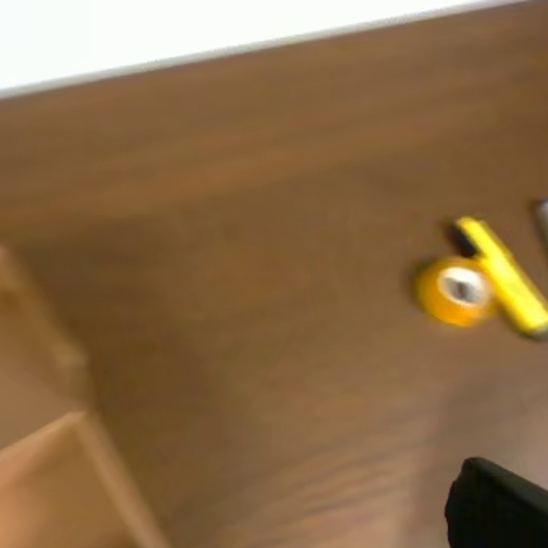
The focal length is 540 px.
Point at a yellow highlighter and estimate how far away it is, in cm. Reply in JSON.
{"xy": [535, 319], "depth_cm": 44.3}
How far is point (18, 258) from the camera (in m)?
0.41
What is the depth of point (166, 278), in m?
0.42
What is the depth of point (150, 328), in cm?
40.8
